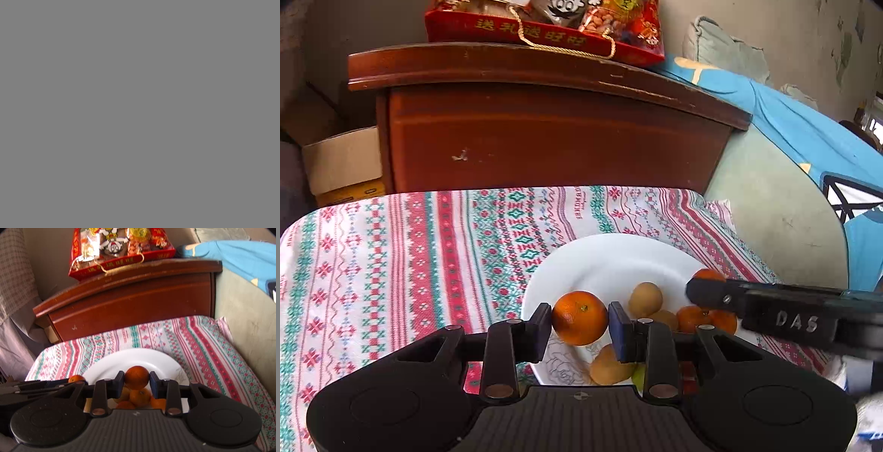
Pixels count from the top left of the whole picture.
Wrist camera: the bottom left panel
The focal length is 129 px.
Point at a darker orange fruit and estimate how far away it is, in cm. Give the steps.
Position in the image: (137, 377)
Edge pixels: (136, 365), (136, 390)
Size in the image = 390 − 365 = 25 px
Physical size ≈ 2.6 cm
Distance from the camera = focal length × physical size ÷ size in the image = 129 × 2.6 ÷ 25 = 13.4 cm
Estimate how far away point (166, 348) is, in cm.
27.1
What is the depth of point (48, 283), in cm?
56.2
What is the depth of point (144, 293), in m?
0.271
